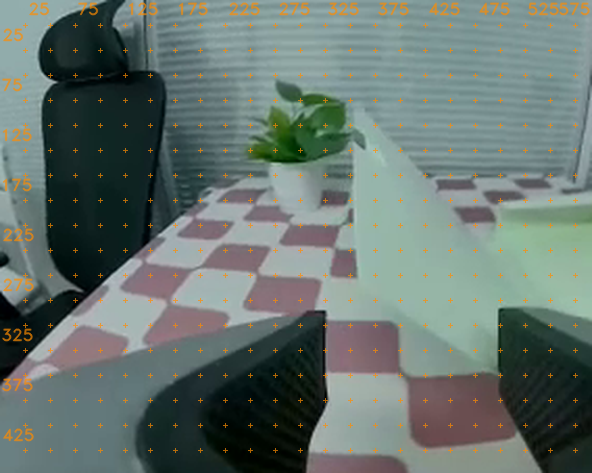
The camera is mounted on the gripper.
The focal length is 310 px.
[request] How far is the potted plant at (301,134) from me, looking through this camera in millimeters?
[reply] 483
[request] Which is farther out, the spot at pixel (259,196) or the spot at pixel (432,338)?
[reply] spot at pixel (259,196)
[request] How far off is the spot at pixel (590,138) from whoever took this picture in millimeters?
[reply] 494
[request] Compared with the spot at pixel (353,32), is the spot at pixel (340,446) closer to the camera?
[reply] Yes
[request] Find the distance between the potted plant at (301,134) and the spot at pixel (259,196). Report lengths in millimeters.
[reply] 211
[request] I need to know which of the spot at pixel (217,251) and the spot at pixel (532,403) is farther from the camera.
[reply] spot at pixel (217,251)
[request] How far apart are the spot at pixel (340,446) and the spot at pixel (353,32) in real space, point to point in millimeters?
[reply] 672
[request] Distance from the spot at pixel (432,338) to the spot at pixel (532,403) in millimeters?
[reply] 238
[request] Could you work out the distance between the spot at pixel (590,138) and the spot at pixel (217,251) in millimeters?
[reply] 828
